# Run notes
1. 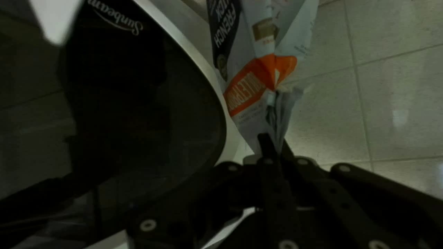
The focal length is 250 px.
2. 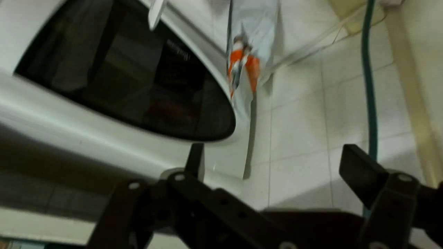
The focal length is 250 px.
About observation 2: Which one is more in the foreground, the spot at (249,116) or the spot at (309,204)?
spot at (309,204)
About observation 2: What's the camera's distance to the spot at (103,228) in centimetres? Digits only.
8.4
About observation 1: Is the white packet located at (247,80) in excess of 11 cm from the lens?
yes
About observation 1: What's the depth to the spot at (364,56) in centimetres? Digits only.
27.8
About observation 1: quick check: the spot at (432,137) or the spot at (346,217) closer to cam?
spot at (346,217)
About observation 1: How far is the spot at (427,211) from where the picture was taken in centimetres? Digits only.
9.3
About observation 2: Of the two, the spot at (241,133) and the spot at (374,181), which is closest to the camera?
spot at (374,181)
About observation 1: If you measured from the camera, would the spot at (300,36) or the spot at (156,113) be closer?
spot at (300,36)
